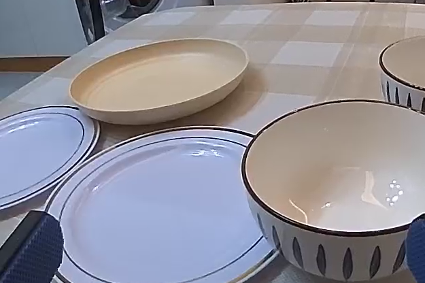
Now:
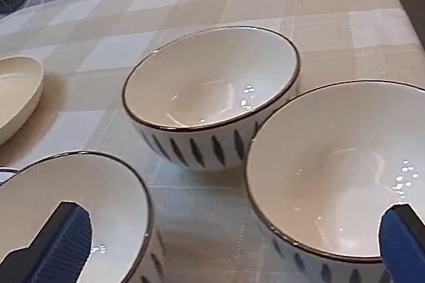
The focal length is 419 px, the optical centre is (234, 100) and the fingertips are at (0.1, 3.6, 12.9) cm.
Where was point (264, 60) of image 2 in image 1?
out of view
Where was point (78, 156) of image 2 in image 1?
[367, 105]
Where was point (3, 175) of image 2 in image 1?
[218, 131]
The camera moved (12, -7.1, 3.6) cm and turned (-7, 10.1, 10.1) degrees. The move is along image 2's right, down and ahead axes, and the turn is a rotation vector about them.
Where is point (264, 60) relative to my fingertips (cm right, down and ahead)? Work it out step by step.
In image 1: out of view, so can't triangulate
Depth ≈ 29.1 cm
Right of the camera = (x − centre x) × depth / focal length = (264 − 234) × 29.1 / 419 = 2.1 cm
Down from the camera = (y − centre y) × depth / focal length = (60 − 100) × 29.1 / 419 = -2.8 cm
Offset = (right, down, depth) − fingertips = (2.1, -2.8, 29.1) − (0.1, 3.6, 12.9) = (2.0, -6.4, 16.2) cm
Between the fingers? no
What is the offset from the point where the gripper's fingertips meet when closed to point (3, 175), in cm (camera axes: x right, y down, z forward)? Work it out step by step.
In image 1: (218, 131)
Lens distortion: too large to triangulate
Depth ≈ 30.8 cm
Right of the camera ≈ -19.4 cm
Down from the camera ≈ 6.3 cm
Offset = (right, down, depth) − fingertips = (-19.4, 6.3, 30.8) − (0.1, 3.6, 12.9) = (-19.5, 2.7, 17.9) cm
Between the fingers? no
